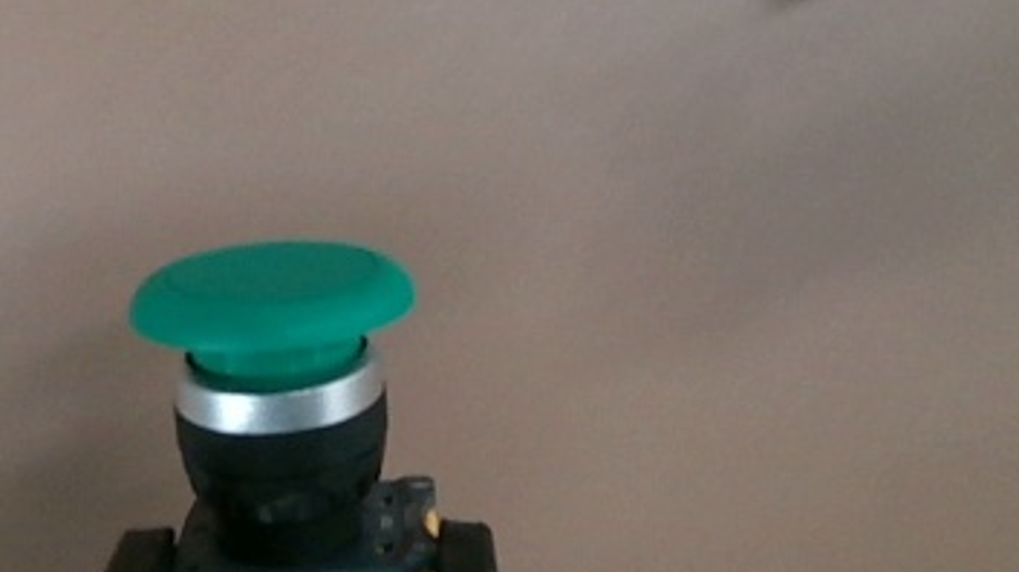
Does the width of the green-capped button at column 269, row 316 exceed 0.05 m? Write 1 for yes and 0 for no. 0
